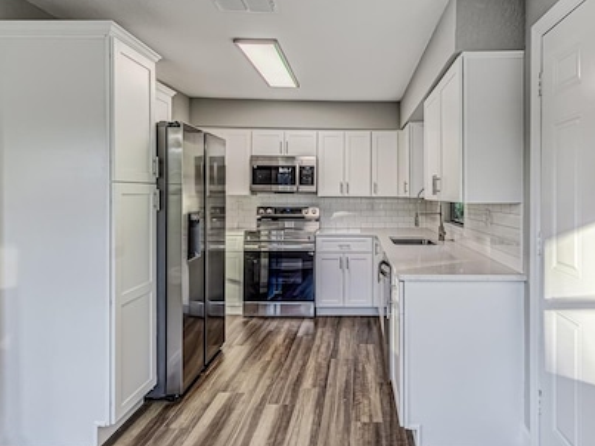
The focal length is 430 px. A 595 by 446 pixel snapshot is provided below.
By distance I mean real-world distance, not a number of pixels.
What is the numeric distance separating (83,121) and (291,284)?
9.47ft

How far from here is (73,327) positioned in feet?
7.89

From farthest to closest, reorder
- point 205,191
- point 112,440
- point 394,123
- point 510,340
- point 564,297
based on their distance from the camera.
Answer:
point 394,123 → point 205,191 → point 112,440 → point 510,340 → point 564,297

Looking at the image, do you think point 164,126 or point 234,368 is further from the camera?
point 234,368

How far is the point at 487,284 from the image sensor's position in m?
2.12

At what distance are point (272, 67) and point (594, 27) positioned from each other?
2609mm

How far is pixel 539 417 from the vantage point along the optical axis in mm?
1964

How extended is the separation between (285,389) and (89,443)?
1164 millimetres

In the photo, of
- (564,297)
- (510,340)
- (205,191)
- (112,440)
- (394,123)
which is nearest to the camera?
(564,297)

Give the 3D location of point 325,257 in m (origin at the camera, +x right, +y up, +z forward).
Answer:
(0.33, -0.37, 4.75)

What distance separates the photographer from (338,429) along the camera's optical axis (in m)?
2.50

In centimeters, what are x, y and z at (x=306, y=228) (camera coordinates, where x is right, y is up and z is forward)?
(13, -5, 491)

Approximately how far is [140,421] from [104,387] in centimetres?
45

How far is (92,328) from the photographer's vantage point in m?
2.40

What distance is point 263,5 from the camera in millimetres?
2406

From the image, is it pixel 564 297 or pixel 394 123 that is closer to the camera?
pixel 564 297

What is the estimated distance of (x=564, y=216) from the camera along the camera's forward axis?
1682 millimetres

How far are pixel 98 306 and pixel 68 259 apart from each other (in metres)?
0.28

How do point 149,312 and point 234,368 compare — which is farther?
point 234,368

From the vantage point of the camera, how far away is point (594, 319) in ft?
4.93

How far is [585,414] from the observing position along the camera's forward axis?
1.58 m

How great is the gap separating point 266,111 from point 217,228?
191 centimetres

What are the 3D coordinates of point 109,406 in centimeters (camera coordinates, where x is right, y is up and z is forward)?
(-95, -95, 243)
